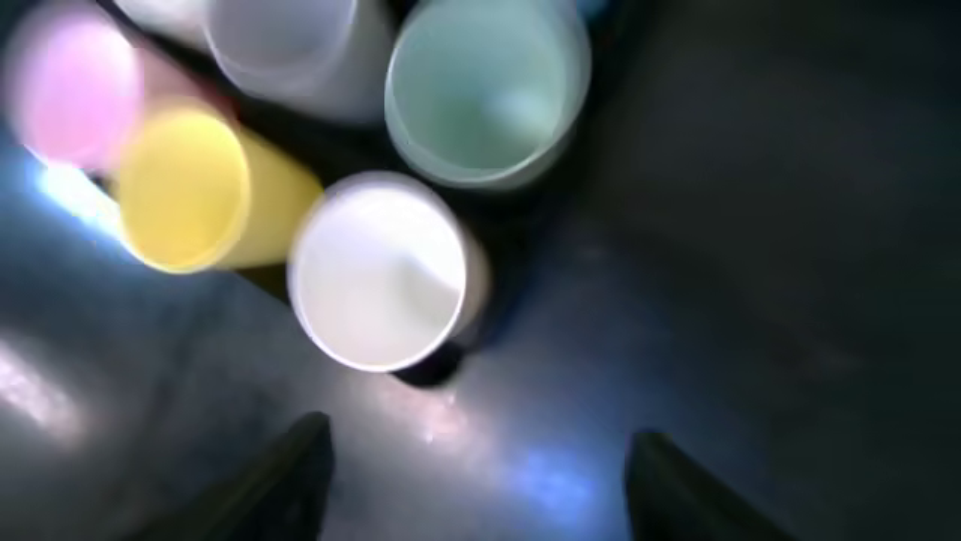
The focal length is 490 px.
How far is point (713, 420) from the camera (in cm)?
24.8
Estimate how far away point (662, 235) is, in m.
0.254
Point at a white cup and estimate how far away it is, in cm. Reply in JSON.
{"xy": [377, 274], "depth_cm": 22.4}
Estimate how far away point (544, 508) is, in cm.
26.6
